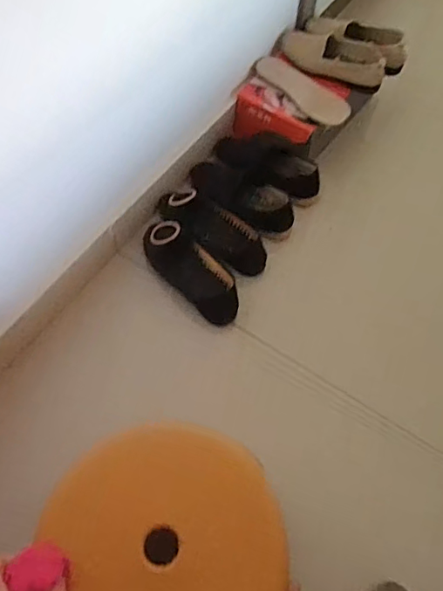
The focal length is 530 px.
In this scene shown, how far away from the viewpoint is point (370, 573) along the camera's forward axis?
2.686 feet

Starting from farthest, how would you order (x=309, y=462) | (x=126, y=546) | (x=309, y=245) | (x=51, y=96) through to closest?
(x=309, y=245)
(x=309, y=462)
(x=51, y=96)
(x=126, y=546)

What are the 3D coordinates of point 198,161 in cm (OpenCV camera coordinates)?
(-4.8, -27.9, 109.2)

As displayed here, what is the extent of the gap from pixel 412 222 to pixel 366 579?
0.767 m

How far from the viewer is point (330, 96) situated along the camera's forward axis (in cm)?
106.1

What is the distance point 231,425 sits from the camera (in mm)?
860

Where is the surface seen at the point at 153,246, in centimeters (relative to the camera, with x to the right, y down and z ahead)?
(-12.6, -9.1, 98.4)

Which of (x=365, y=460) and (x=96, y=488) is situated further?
(x=365, y=460)

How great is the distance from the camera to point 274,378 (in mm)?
895

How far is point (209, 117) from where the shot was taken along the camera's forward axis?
1074 millimetres

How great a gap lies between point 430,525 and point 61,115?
2.764 ft

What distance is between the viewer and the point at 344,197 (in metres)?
1.189

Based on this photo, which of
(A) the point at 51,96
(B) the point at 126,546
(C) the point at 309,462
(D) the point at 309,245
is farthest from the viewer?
(D) the point at 309,245

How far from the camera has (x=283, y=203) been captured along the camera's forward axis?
1004 millimetres

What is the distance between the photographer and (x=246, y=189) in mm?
1047

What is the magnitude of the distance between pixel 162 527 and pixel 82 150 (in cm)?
56.3

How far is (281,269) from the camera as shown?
3.340ft

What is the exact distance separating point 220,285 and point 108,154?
295 millimetres

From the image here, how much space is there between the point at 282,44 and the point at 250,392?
76.9 cm

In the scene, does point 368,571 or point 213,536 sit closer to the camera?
point 213,536

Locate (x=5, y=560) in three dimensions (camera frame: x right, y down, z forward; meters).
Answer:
(-0.202, 0.247, 0.503)

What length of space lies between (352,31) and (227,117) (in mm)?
336

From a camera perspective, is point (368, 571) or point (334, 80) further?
point (334, 80)
